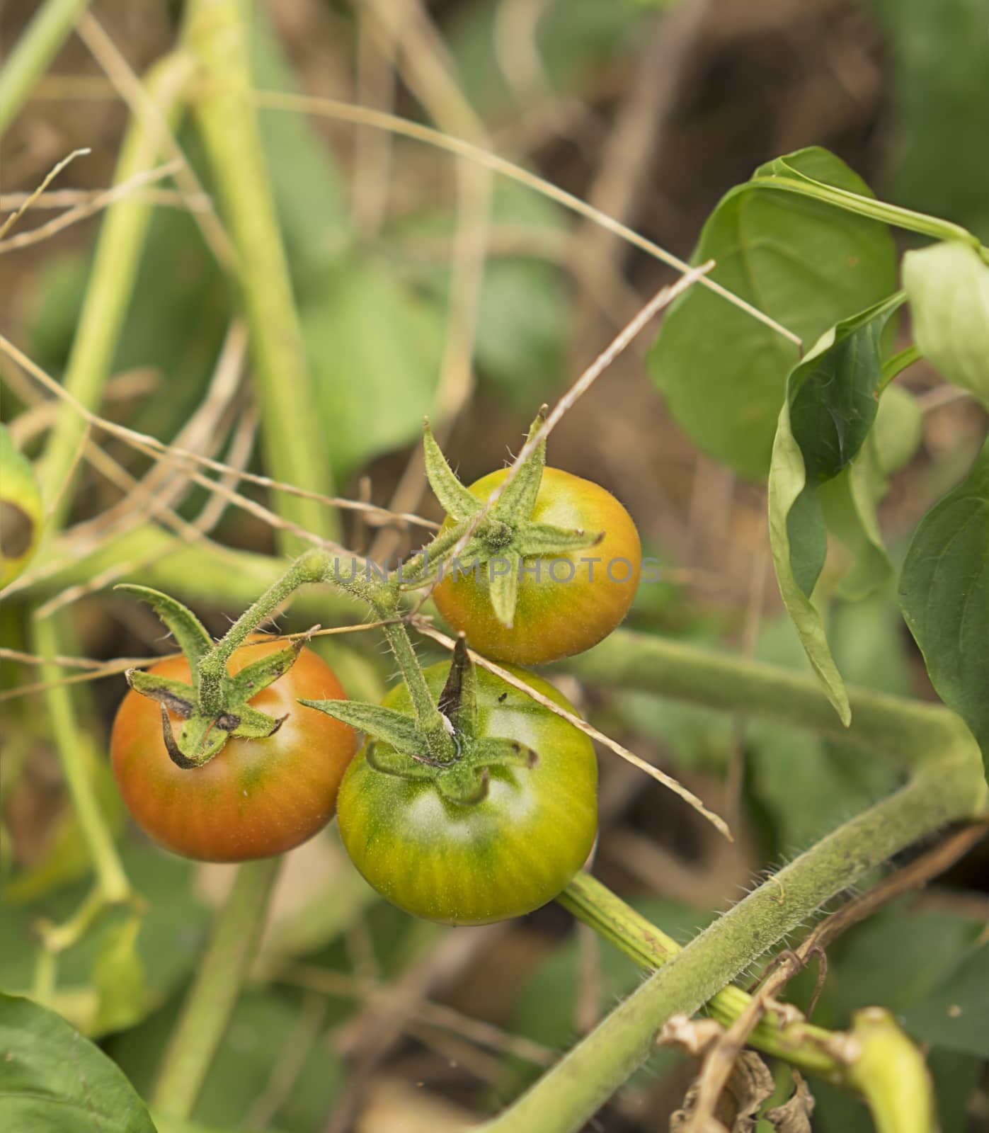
Please tell me the depth of the spot at (278, 407) as seen from the camera.
roughly 0.477 m
I'd like to know the distance between the tomato cluster at (396, 762) and the green leaf at (820, 459).
roughly 0.107 m
How far apart are the tomato at (486, 830) and the spot at (795, 806) in real space, point to point?
roughly 0.188 m
what is distance between the spot at (495, 578) and the spot at (278, 407)
roughly 0.182 m
Let me know the depth of the tomato cluster at (396, 762).
roughly 0.313 m
depth of the spot at (495, 578)
roughly 0.311 m
Work out whether the tomato at (486, 830) or the spot at (795, 806) is the more distant one.
the spot at (795, 806)
Estimate depth: the green leaf at (820, 459).
roughly 0.346 m
